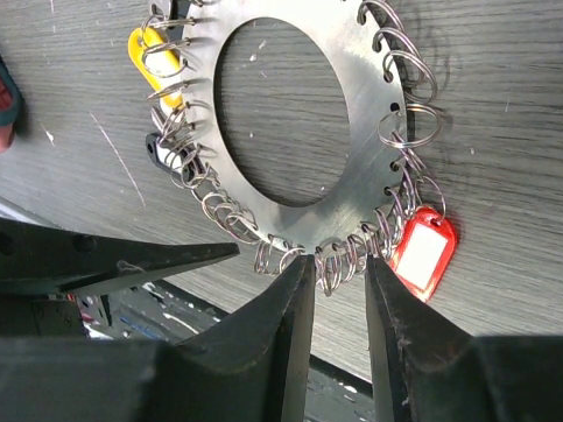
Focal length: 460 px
To tow the yellow tag @ (163, 62) farther from the red tag @ (420, 260), which way should the robot drag it, right or left?
Left.
Which way would a fan aimed from the red tag @ (420, 260) at the yellow tag @ (163, 62) push the air, left or right as seen by the camera?
Left.
